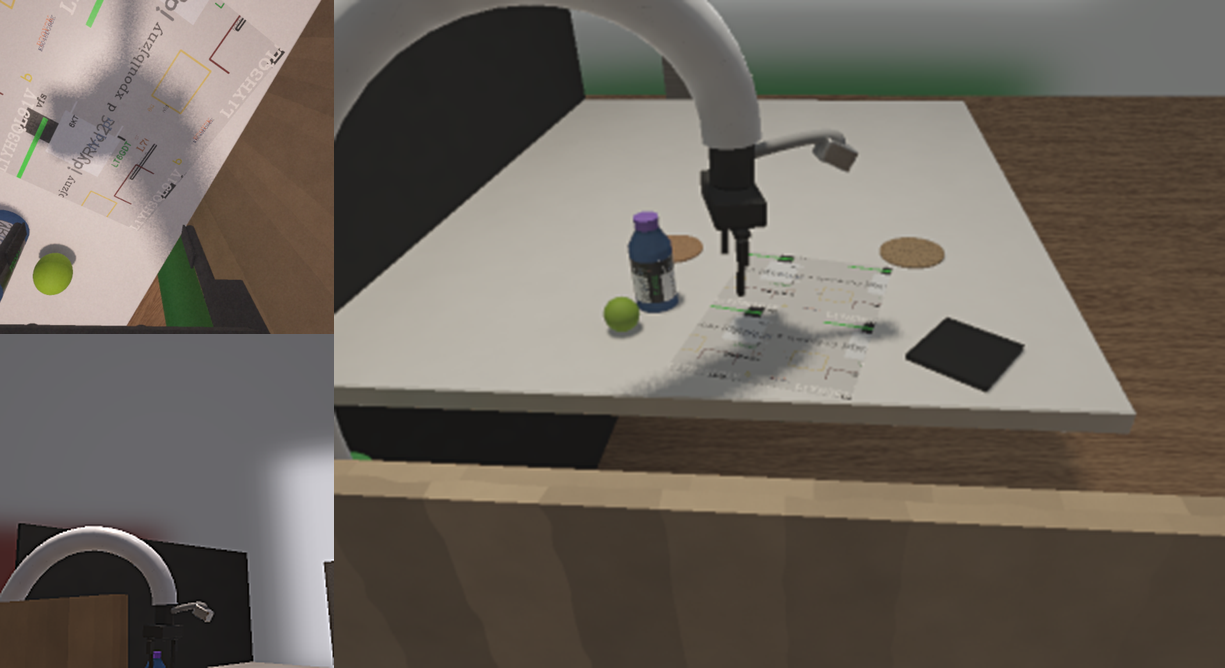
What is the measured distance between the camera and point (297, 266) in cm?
54.7

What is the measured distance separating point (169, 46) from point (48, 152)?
0.445 feet

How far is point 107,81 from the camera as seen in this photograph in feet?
0.628

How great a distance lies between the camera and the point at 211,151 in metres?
0.240

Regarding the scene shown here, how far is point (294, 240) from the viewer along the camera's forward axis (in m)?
0.571

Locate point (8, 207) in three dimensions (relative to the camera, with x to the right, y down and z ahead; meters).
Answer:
(-0.162, 0.042, 0.229)

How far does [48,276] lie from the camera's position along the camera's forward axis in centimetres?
23.3

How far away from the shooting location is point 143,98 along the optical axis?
204mm

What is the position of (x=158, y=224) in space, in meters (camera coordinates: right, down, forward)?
(-0.011, 0.063, 0.272)

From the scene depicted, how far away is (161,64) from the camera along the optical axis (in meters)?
0.194

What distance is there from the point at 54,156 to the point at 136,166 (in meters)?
0.077

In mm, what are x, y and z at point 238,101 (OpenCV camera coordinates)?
(58, -55, 221)

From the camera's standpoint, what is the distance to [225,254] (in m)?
0.752

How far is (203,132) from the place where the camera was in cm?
22.9
